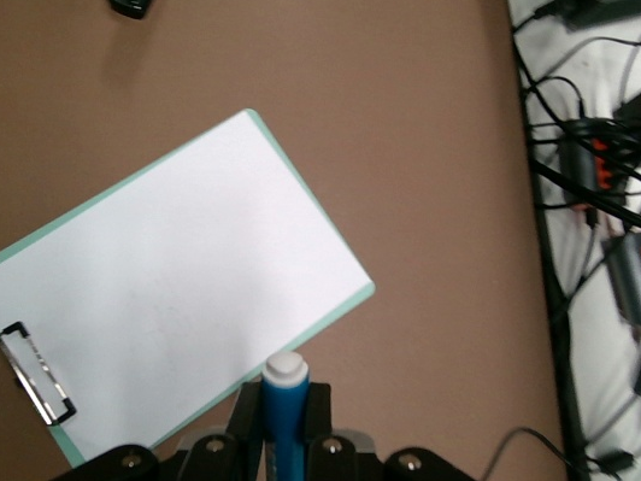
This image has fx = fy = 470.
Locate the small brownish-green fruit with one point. I can't spot any small brownish-green fruit.
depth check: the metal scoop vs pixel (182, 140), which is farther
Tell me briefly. I don't see any metal scoop in this image.
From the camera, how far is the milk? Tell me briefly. I'd need a view that shows the milk, and this one doesn't.
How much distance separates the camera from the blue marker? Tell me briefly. 0.147 m from the camera.
